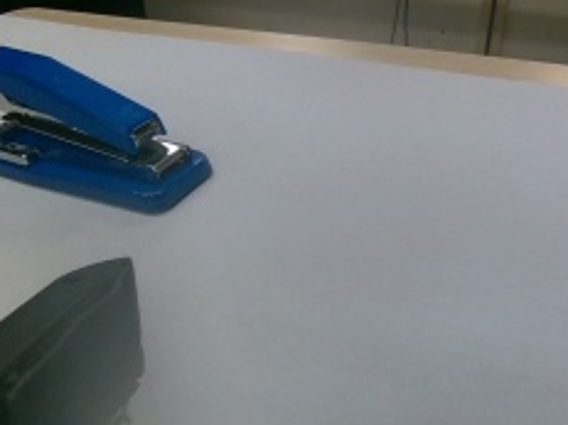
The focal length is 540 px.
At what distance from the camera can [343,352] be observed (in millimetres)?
188

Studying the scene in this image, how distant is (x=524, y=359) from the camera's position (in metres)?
0.177

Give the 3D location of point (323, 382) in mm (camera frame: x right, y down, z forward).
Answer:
(14, 58, 179)

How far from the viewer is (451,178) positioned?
27.5cm

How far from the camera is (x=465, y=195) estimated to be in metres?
0.261

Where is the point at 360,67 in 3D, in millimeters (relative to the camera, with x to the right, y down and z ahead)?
(59, -109, 407)

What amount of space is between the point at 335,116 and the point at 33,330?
291 millimetres

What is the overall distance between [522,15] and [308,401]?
1432 mm

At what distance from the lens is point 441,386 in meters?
0.172

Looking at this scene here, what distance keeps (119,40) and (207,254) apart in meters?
0.326

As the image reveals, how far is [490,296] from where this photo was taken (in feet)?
0.667

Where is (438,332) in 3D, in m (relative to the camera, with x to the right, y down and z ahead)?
(0.057, 0.045, 0.191)

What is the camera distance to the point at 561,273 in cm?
20.8

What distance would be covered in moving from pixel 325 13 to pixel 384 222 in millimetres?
1387

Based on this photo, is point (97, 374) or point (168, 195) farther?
point (168, 195)

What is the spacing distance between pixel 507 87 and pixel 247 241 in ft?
0.753

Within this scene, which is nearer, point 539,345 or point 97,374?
point 97,374

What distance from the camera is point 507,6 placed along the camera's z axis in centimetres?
134.3

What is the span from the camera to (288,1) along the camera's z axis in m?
1.539

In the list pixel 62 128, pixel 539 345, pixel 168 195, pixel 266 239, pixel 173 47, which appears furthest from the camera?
pixel 173 47

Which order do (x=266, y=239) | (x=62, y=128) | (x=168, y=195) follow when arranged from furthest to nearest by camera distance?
(x=62, y=128), (x=168, y=195), (x=266, y=239)

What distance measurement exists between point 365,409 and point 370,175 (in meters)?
0.143
